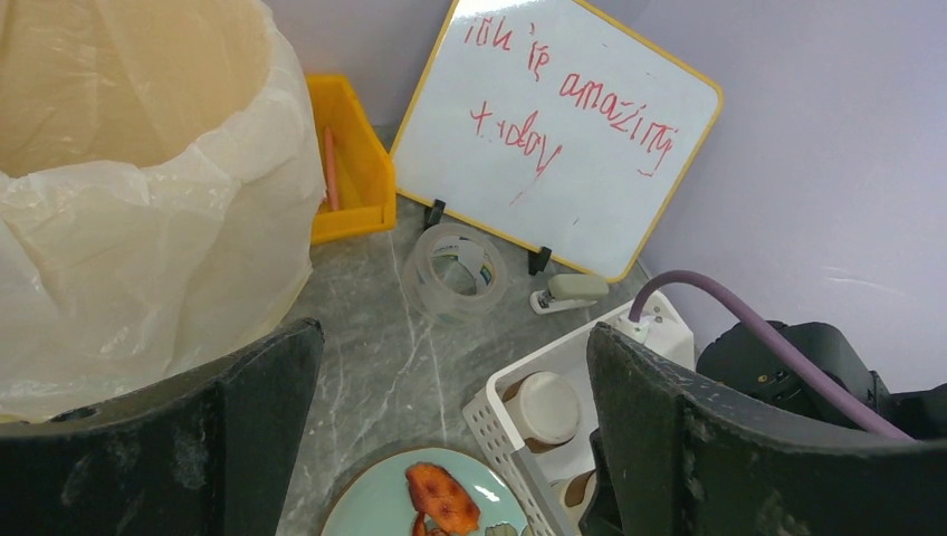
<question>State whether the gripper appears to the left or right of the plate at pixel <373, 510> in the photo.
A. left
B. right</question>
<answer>B.</answer>
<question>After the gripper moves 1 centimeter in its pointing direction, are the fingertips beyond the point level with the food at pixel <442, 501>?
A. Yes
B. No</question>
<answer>B.</answer>
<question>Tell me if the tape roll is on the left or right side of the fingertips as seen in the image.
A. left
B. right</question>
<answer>A.</answer>
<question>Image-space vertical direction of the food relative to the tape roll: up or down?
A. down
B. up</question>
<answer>A.</answer>
